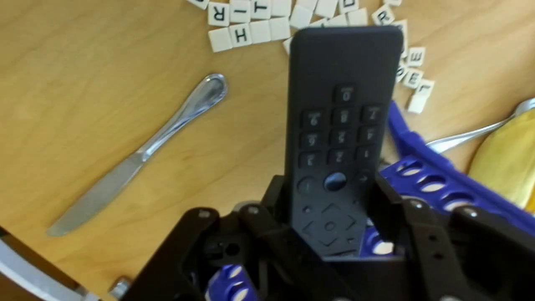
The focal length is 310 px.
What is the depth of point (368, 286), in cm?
8.5
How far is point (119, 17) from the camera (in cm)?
27.0
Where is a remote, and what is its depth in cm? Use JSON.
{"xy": [345, 70], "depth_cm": 11.8}
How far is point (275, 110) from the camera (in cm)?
33.3
